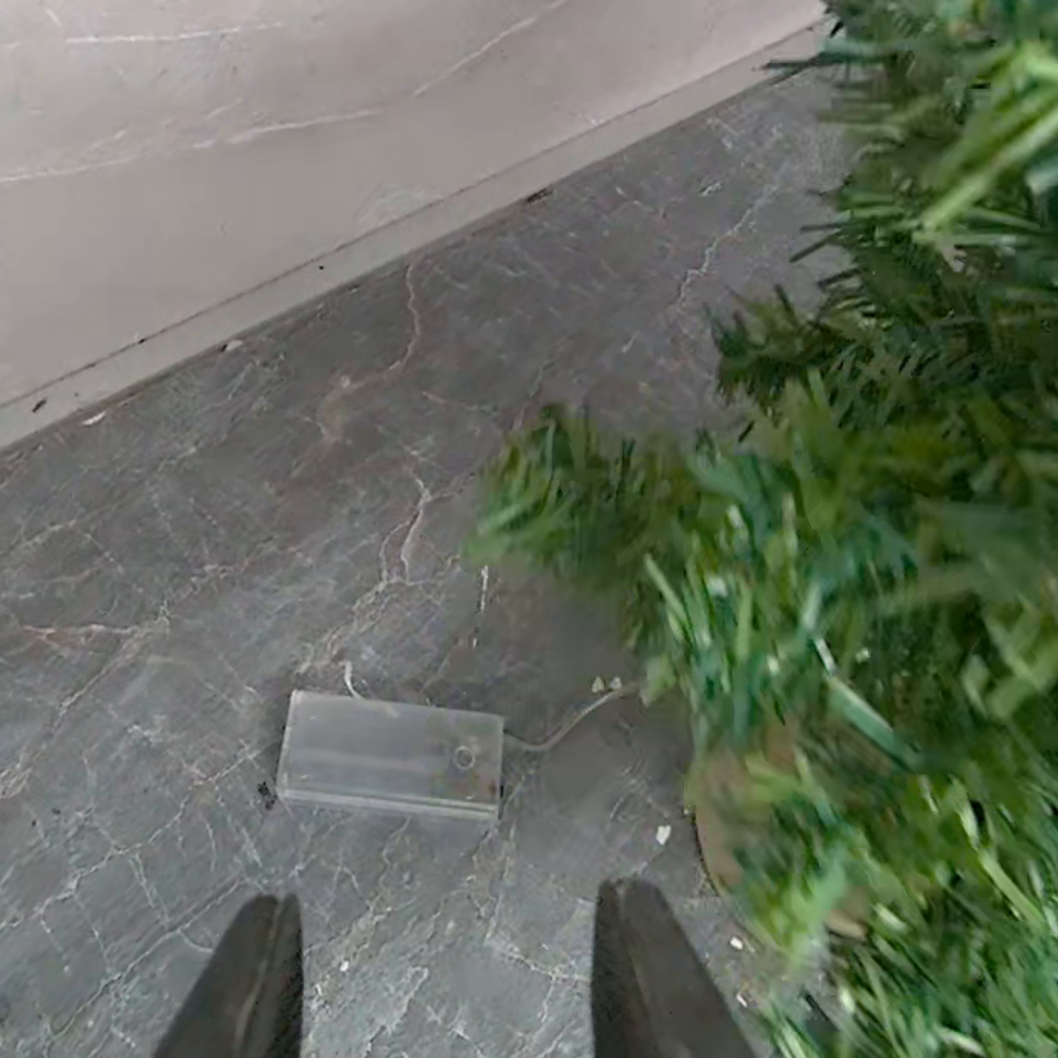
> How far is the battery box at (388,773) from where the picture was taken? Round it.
Looks like 37 centimetres.
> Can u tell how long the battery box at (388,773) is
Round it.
About 8 centimetres.
